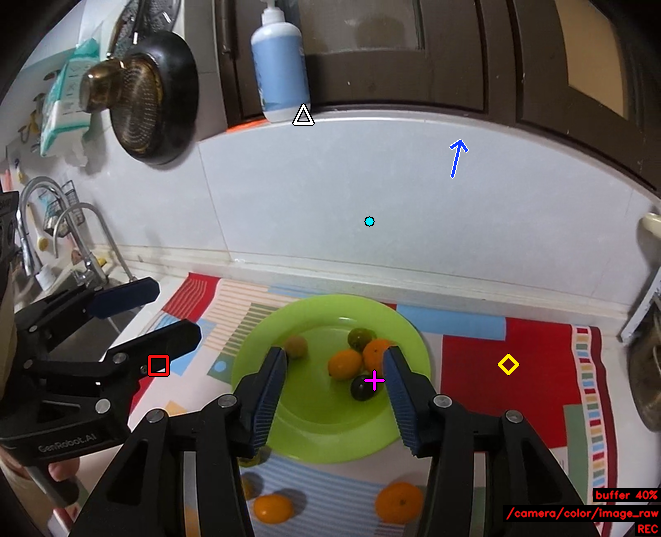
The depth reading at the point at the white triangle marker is 25.0 cm.
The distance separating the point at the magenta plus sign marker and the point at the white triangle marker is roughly 30.6 cm.
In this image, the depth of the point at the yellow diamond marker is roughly 24.8 cm.
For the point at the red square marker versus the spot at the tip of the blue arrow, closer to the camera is the point at the red square marker.
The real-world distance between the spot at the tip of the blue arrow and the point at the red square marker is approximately 29.2 cm.
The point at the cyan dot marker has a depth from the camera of 29.1 cm.
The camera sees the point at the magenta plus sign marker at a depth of 24.0 cm.
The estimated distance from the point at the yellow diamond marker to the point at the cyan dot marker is 24.8 cm.
